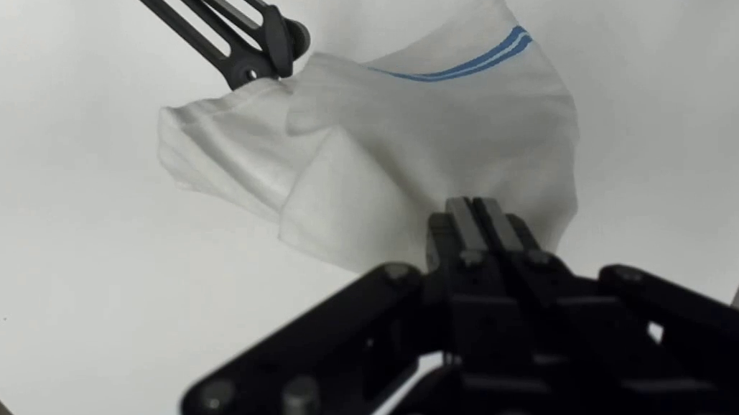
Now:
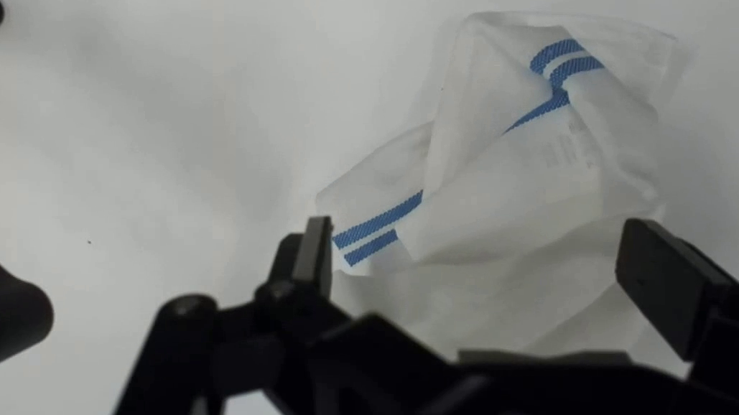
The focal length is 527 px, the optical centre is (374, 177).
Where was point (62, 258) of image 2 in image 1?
[192, 73]
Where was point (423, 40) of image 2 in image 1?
out of view
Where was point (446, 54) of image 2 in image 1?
out of view
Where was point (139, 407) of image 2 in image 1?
on the gripper
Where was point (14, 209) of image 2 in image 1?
[149, 36]
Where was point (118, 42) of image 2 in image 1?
out of view
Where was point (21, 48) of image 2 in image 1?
out of view
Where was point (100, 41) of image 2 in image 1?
out of view
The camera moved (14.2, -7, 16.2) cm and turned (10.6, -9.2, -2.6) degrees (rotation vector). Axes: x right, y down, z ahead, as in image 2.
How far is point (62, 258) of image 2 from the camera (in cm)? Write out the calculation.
Match in image 1: (192, 73)
Lens distortion: small
With the camera's turn undone = (192, 73) rotated by (-10.6, 9.2, 2.6) degrees = (288, 168)
Disparity in x = 288 - 62 = 226 px
Pixels from centre = 288 - 374 = -86 px
Depth = (focal length × move right - pixels from centre × move ahead) / disparity = (527 × 14.2 - (-86) × 16.2) / 226 = (7483.4 - (-1393.2)) / 226 = 8876.6 / 226 = 39.3 cm
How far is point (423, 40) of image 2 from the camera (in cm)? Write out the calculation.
Match in image 1: out of view, so can't triangulate
Depth ≈ 34.2 cm
